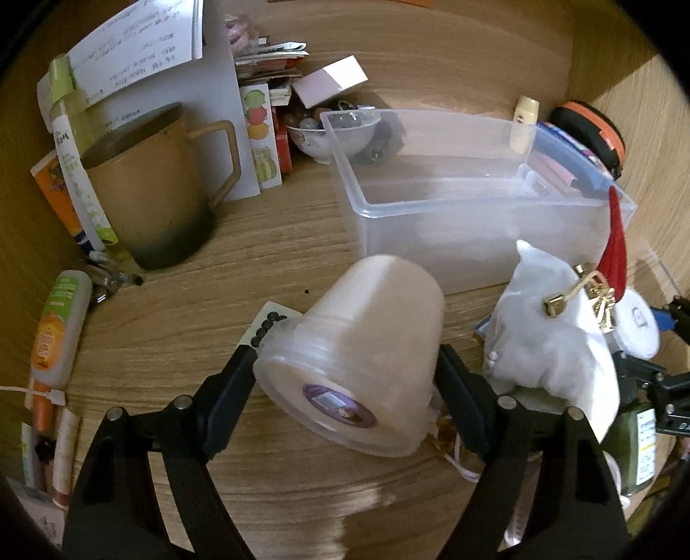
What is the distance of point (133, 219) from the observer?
13.8 cm

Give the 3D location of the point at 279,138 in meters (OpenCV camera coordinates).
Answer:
(-0.060, -0.130, 0.216)

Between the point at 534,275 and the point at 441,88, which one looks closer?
the point at 534,275

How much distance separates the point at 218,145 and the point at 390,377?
20.4cm

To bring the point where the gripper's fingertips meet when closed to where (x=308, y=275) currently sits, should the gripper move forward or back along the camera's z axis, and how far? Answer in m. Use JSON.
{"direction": "forward", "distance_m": 0.043}

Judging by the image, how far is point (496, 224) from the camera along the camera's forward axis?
0.375 feet

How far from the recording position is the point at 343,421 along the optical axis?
8.8cm

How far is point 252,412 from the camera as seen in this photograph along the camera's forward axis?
0.115 metres

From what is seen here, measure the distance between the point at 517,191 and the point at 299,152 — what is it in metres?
0.259

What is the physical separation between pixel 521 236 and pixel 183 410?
17.6 cm

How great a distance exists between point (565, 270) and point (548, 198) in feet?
0.127

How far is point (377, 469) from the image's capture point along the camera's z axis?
9.6 cm

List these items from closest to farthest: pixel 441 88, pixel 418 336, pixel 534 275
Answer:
pixel 418 336 < pixel 534 275 < pixel 441 88

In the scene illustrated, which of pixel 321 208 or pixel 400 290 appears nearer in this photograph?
pixel 400 290

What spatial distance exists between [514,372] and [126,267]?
28.5 cm

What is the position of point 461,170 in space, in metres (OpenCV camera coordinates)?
(0.130, -0.120, 0.256)

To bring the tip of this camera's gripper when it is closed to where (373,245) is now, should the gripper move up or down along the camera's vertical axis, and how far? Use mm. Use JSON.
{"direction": "up", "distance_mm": 49}

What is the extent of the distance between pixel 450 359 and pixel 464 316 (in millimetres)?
64

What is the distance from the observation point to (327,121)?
0.577 ft

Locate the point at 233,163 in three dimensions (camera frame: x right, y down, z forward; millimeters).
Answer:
(-87, -90, 182)

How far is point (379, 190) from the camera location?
238 millimetres

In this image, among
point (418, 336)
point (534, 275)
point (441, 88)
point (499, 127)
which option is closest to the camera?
point (418, 336)

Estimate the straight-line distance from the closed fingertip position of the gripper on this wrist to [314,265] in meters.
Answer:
0.068

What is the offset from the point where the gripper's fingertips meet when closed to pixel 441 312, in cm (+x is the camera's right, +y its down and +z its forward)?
(4.1, -2.0, -2.5)

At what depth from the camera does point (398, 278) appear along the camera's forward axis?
3.98 inches

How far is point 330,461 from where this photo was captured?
100 millimetres

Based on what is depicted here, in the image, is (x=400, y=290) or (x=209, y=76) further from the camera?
(x=209, y=76)
